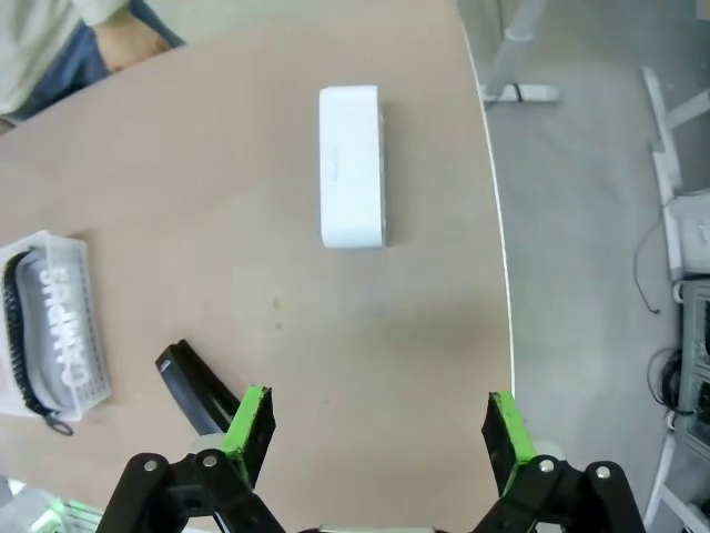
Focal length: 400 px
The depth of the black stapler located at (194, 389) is 36 cm.
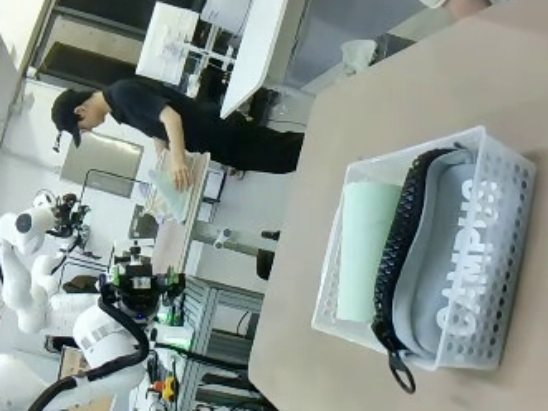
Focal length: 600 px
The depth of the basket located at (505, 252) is 50 cm.
